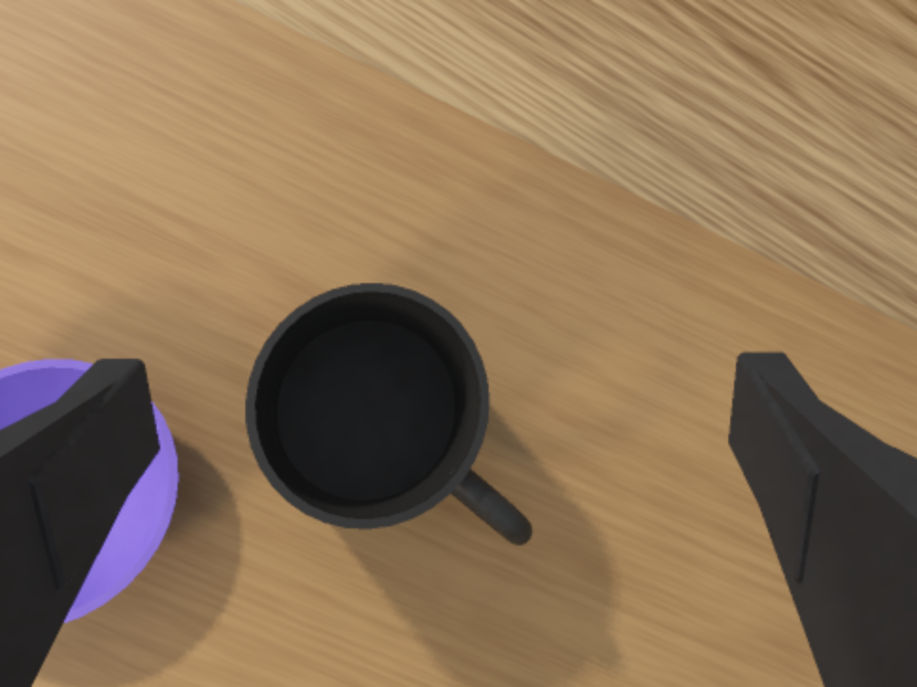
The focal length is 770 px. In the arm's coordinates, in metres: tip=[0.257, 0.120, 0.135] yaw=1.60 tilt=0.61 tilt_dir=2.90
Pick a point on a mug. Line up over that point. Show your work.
Mug: pixel (374, 412)
Going straight down, the gripper lands at: (392, 419)
Offset right in the image ≈ -0.008 m
Offset up in the image ≈ 0.002 m
Image right, in the arm's axes = (cos(yaw), sin(yaw)) = (cos(1.60), sin(1.60)) = (-0.029, 1.000)
Image up, in the arm's axes = (-sin(yaw), cos(yaw)) = (-1.000, -0.029)
Move = offset right × image right + offset up × image up = -0.008 × (-0.029, 1.000) + 0.002 × (-1.000, -0.029) = (-0.002, -0.008) m
Target = tip + move = (0.257, 0.120) + (-0.002, -0.008) = (0.255, 0.112) m
Length of the move = √((-0.002)² + (-0.008)²) = 0.008 m
Lined up before the move (within 0.02 m)? 0.008 < 0.02, so yes
